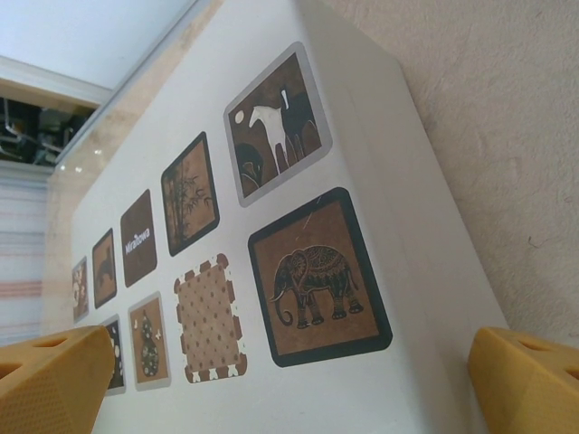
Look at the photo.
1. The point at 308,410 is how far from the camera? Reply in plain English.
The z-distance from the camera to the point at 308,410 is 88 mm.
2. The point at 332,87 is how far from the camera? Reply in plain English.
The z-distance from the camera to the point at 332,87 is 96 mm.
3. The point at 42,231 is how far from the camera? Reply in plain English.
The z-distance from the camera to the point at 42,231 is 785 mm.
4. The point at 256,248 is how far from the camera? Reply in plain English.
The z-distance from the camera to the point at 256,248 is 106 mm.
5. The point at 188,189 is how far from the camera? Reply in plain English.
The z-distance from the camera to the point at 188,189 is 138 mm.
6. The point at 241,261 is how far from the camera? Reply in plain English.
The z-distance from the camera to the point at 241,261 is 111 mm.
